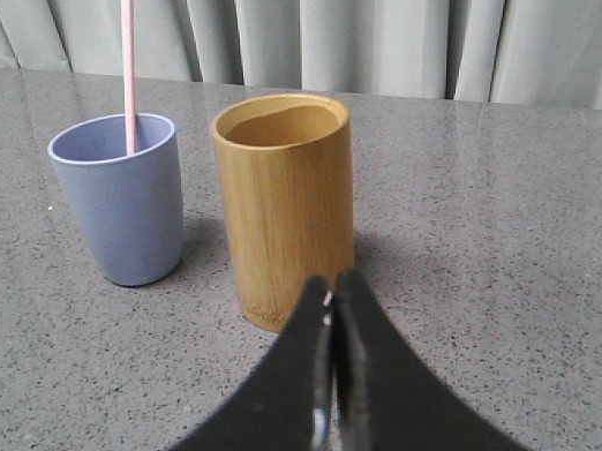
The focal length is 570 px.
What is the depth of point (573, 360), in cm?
32.5
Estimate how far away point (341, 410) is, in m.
0.100
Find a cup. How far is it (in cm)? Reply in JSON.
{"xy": [125, 202], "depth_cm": 35.5}
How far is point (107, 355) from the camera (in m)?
0.342
